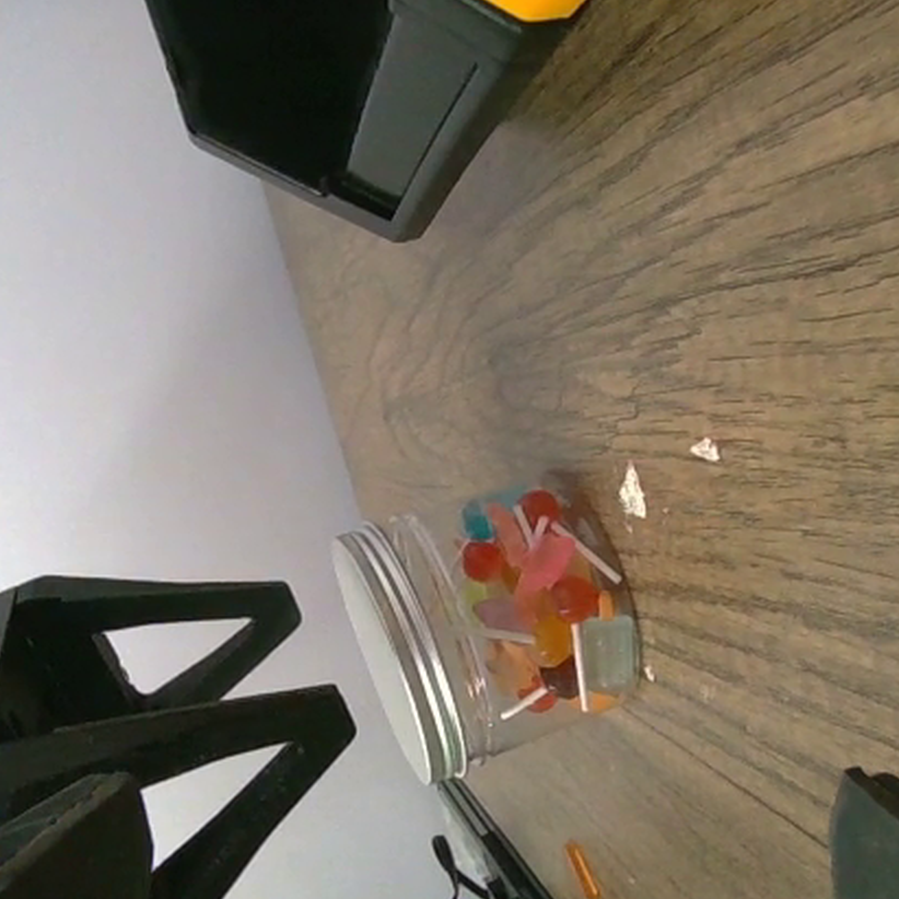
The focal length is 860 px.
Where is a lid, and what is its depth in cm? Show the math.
Location: (394, 631)
Opposite edges: (356, 532), (448, 777)
Size in pixels = √((448 - 356)² + (777 - 532)²) = 262 px
True size ≈ 7.8 cm
Distance = focal length · true size / size in pixels = 860 · 7.8 / 262 = 25.6 cm
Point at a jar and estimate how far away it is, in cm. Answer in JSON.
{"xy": [491, 613], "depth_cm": 24.6}
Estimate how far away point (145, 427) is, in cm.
70.0
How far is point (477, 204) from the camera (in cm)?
26.5
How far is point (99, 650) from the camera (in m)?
0.26
